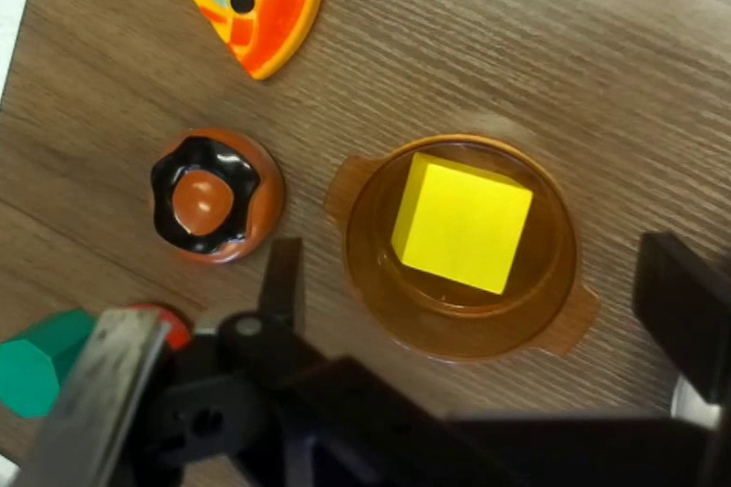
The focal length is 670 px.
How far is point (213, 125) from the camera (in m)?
0.298
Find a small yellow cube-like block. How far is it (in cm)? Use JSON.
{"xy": [466, 204], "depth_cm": 24.9}
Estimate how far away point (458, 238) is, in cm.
25.3
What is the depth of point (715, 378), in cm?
13.1
